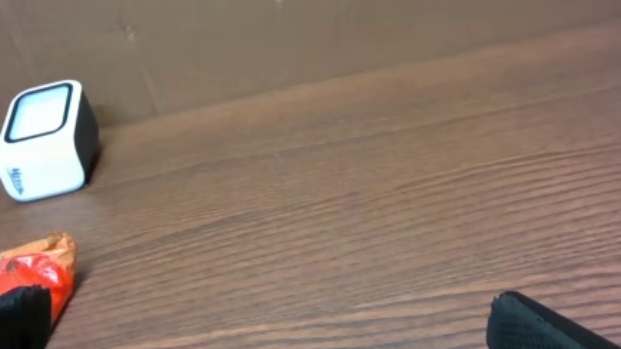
Question: Can you estimate how far pixel (106, 76) is from pixel (132, 249) in m? No need to be exact. Reply in plain English.
Answer: The 3D distance between pixel (132, 249) and pixel (106, 76) comes to 0.31 metres.

Question: Looking at this photo, what's the depth of pixel (132, 249) in m? No need to be exact. Reply in plain English.
Answer: The distance from the camera to pixel (132, 249) is 0.39 metres.

Question: Tell me how far into the scene pixel (90, 22) sits, measured from the camera. In m, please. No need to be exact. Reply in plain English.
Answer: From where the picture was taken, pixel (90, 22) is about 0.55 metres away.

Question: Pick the nearer of pixel (484, 238) and pixel (106, 76). Reply in plain English.
Answer: Between pixel (484, 238) and pixel (106, 76), the lens is nearest to pixel (484, 238).

Question: Give the depth of pixel (238, 233) relative to the camera. In m, please. No need to be exact. Reply in plain English.
Answer: The picture puts pixel (238, 233) at a depth of 0.39 metres.

Question: Pixel (289, 49) vs pixel (96, 348): is the first one nearer the camera? Reply YES or NO.
Answer: NO.

